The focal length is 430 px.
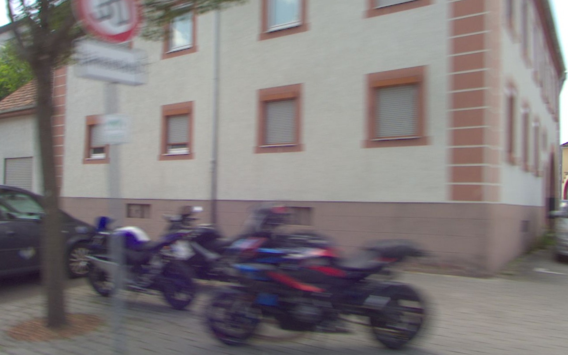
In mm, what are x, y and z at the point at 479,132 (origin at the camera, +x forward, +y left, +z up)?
(8034, -3421, 764)

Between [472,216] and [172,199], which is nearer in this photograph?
[472,216]

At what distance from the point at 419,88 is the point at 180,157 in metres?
6.03

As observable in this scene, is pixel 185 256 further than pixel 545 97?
No

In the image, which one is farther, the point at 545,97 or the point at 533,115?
the point at 545,97

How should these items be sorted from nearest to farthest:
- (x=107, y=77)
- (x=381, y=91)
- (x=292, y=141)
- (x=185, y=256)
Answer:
(x=107, y=77) < (x=185, y=256) < (x=381, y=91) < (x=292, y=141)

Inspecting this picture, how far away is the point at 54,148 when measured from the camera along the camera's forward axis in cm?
461

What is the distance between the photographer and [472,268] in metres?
7.96

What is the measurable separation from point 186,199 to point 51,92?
6.59m

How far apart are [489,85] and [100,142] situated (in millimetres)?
10457

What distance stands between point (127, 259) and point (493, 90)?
22.0ft

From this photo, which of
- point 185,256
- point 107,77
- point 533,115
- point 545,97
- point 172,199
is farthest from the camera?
point 545,97

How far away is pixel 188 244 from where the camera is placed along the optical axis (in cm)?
536

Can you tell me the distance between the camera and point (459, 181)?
8.14m

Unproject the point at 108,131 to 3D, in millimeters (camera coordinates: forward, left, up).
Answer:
(12602, 5291, 1326)

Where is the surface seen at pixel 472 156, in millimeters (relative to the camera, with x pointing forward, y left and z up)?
(8068, -3321, 358)

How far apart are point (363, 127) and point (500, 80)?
2.60 metres

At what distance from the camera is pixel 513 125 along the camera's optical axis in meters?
10.0

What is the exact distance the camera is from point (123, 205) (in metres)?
12.1

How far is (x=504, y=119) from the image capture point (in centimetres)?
889

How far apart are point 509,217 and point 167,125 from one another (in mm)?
8349

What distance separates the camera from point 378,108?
897cm

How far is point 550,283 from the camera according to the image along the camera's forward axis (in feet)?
25.2
